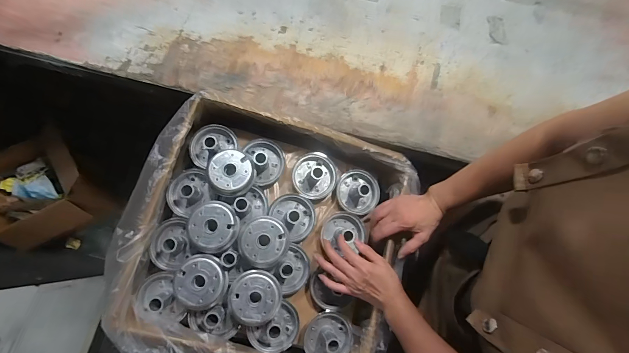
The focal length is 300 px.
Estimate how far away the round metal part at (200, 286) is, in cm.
53.0
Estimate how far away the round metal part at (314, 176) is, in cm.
62.4
